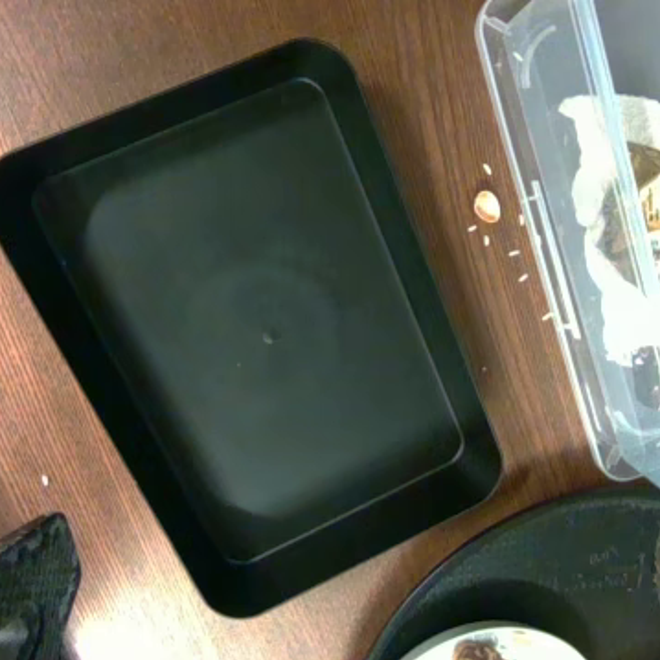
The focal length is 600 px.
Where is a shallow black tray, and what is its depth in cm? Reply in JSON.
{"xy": [199, 221], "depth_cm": 32.8}
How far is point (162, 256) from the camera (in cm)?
32.7
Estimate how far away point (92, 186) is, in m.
0.314
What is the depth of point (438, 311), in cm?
35.1
